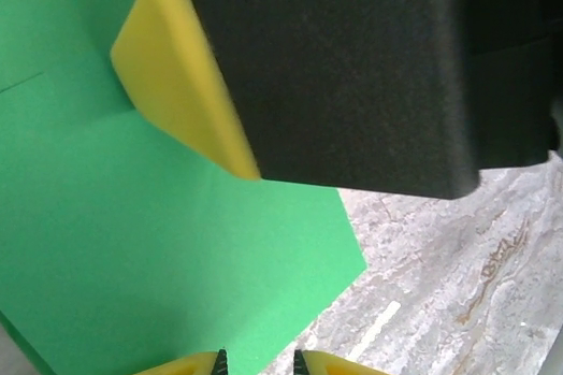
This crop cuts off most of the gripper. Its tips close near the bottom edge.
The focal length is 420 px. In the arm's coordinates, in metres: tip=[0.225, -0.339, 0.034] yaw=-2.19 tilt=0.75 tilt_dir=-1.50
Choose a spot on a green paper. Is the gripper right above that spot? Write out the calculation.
Green paper: at (126, 257)
Going straight down, the gripper lands at: (213, 349)
Error right in the picture ≈ -0.023 m
Error up in the picture ≈ 0.025 m
Picture right, in the arm's axes = (cos(yaw), sin(yaw)) = (cos(-2.19), sin(-2.19)) = (-0.580, -0.814)
Picture up, in the arm's axes = (-sin(yaw), cos(yaw)) = (0.814, -0.580)
Move = error right × picture right + error up × picture up = -0.023 × (-0.580, -0.814) + 0.025 × (0.814, -0.580) = (0.034, 0.004) m
Target = tip + move = (0.225, -0.339) + (0.034, 0.004) = (0.259, -0.335) m
Length of the move = √(0.034² + 0.004²) = 0.034 m
Lined up (within 0.02 m)? 0.034 ≥ 0.02, so no
